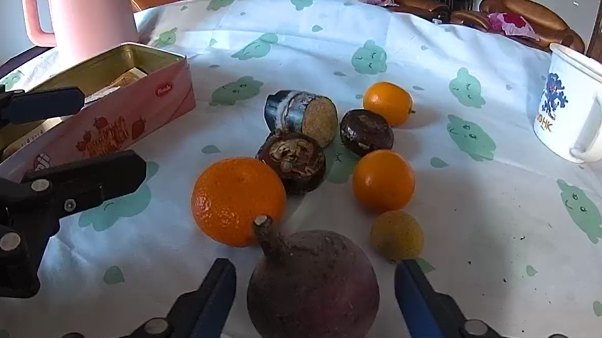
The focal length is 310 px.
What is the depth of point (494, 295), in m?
0.135
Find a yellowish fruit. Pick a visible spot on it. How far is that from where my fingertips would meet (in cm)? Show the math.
Where the fingertips would meet: pixel (316, 269), depth ~ 12.9 cm
Yellowish fruit: pixel (396, 236), depth ~ 14.5 cm
Forward = object depth - fingertip depth = 14.5 - 12.9 = 1.6 cm
Right of the fingertips ~ 3.8 cm
Down from the fingertips ~ -1.1 cm
Straight-line distance = sqrt(forward**2 + right**2 + down**2) = sqrt(1.6**2 + 3.8**2 + (-1.1)**2) = 4.3 cm
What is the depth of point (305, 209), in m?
0.177
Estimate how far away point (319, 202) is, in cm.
18.2
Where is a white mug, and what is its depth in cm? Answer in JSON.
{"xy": [568, 128], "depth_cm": 21.9}
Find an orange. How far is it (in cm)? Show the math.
Pixel: (237, 189)
Edges: (204, 232), (269, 167)
Span in the image = sqrt((269 - 204)**2 + (232 - 167)**2) = 92 px
Real span ~ 4.5 cm
Depth = focal length * real span / span in the image = 310 * 4.5 / 92 = 15.2 cm
